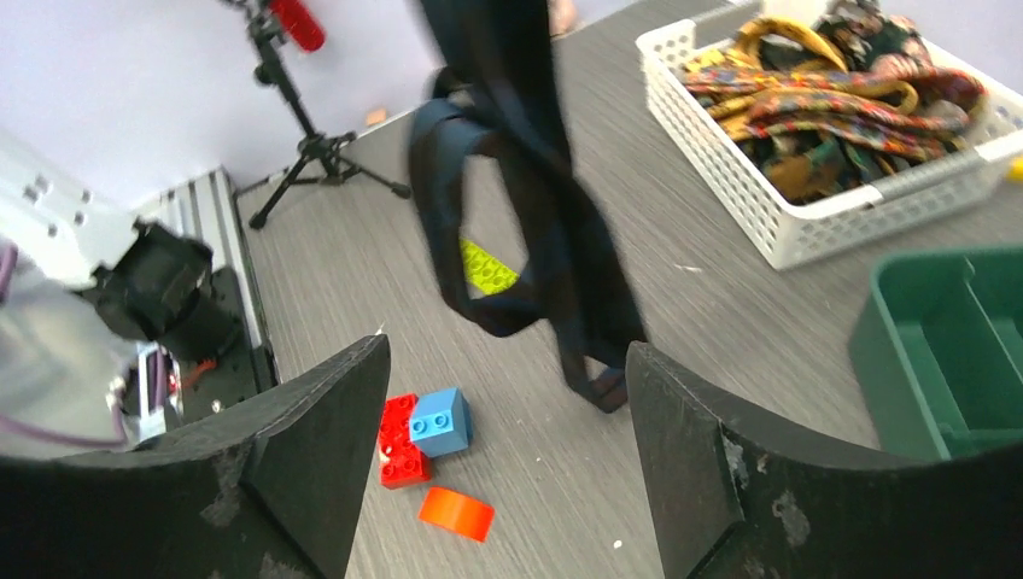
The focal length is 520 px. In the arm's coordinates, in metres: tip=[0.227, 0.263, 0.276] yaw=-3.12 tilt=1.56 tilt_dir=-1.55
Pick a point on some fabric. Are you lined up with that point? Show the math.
Fabric: at (487, 115)
Spot straight below the gripper: (586, 557)
Offset right in the image ~ 0.000 m
Offset up in the image ~ 0.067 m
Image right, in the arm's axes = (cos(yaw), sin(yaw)) = (cos(-3.12), sin(-3.12)) = (-1.000, -0.022)
Image up, in the arm's axes = (-sin(yaw), cos(yaw)) = (0.022, -1.000)
Move = offset right * image right + offset up * image up = 0.000 * (-1.000, -0.022) + 0.067 * (0.022, -1.000) = (0.001, -0.067) m
New position = tip + move = (0.227, 0.263) + (0.001, -0.067) = (0.228, 0.196) m
Distance to move = sqrt(0.001**2 + (-0.067)**2) = 0.067 m
Lined up (within 0.02 m)? 0.067 >= 0.02, so no
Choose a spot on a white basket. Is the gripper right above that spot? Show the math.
White basket: at (798, 234)
Spot straight below the gripper: (586, 557)
Offset right in the image ~ 0.187 m
Offset up in the image ~ 0.209 m
Image right, in the arm's axes = (cos(yaw), sin(yaw)) = (cos(-3.12), sin(-3.12)) = (-1.000, -0.022)
Image up, in the arm's axes = (-sin(yaw), cos(yaw)) = (0.022, -1.000)
Move = offset right * image right + offset up * image up = 0.187 * (-1.000, -0.022) + 0.209 * (0.022, -1.000) = (-0.182, -0.213) m
New position = tip + move = (0.227, 0.263) + (-0.182, -0.213) = (0.045, 0.050) m
Distance to move = sqrt((-0.182)**2 + (-0.213)**2) = 0.280 m
Lined up (within 0.02 m)? 0.280 >= 0.02, so no
